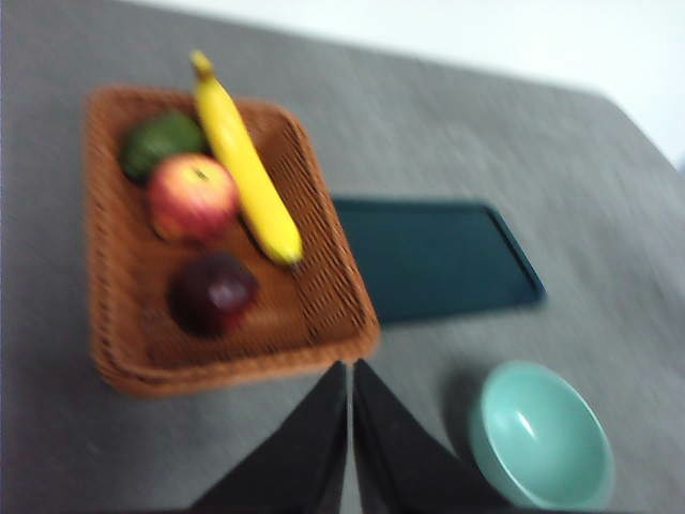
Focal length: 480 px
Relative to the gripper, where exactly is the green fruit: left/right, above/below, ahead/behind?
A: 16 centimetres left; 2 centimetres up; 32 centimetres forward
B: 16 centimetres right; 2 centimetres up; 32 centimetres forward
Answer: A
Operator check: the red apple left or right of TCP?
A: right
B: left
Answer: B
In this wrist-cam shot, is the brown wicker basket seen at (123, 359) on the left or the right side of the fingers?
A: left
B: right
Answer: A
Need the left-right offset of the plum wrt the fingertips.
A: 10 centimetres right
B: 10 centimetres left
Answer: B
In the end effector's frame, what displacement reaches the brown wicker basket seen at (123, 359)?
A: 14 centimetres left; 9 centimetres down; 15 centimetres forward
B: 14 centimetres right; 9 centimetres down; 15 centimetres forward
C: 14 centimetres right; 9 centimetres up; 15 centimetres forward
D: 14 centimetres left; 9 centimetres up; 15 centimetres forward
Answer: A
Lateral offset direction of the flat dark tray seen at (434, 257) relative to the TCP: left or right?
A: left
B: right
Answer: B
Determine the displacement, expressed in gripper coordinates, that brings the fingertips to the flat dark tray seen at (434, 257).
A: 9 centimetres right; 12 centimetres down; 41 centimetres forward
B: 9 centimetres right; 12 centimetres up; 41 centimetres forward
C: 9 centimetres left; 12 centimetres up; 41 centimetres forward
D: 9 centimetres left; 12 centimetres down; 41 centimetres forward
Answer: A
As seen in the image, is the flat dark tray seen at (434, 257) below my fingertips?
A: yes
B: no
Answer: B
